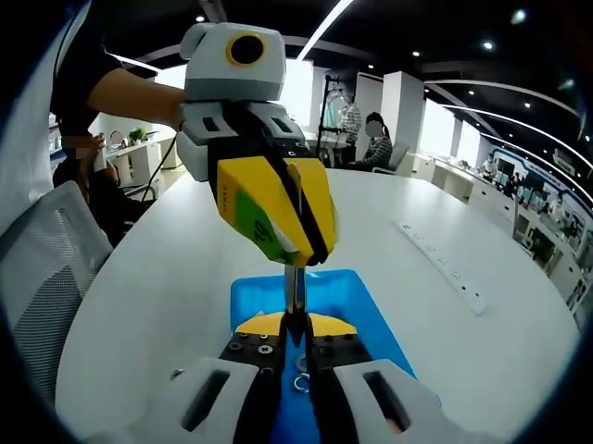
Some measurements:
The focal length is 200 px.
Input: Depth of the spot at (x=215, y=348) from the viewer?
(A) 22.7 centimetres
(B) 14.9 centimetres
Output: (B)
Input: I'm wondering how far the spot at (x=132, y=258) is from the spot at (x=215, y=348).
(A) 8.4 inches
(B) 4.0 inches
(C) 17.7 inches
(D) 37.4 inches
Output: (A)
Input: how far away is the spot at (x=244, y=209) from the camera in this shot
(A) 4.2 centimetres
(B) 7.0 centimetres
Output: (B)
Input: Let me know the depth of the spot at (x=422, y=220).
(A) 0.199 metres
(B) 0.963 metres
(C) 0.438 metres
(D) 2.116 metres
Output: (C)
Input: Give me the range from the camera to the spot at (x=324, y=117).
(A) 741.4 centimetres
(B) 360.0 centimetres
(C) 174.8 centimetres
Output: (C)
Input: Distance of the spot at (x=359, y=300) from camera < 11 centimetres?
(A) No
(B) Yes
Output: (A)
